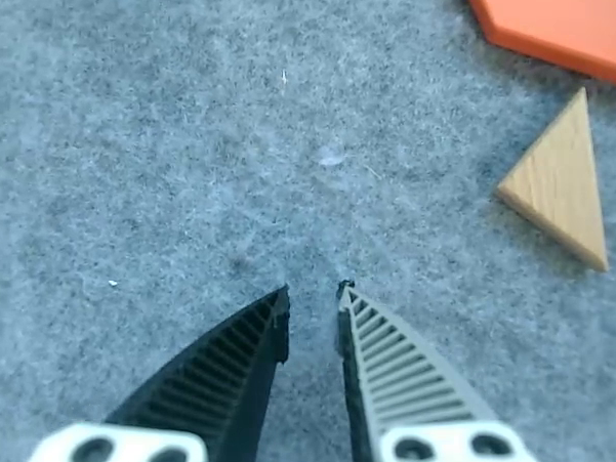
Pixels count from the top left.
From the lens, the spot at pixel (x=205, y=216) is about 0.14 metres away.
Seen from the camera, the spot at pixel (x=508, y=88) lies at a depth of 0.14 metres.
The spot at pixel (x=489, y=21) is at a depth of 0.13 metres.
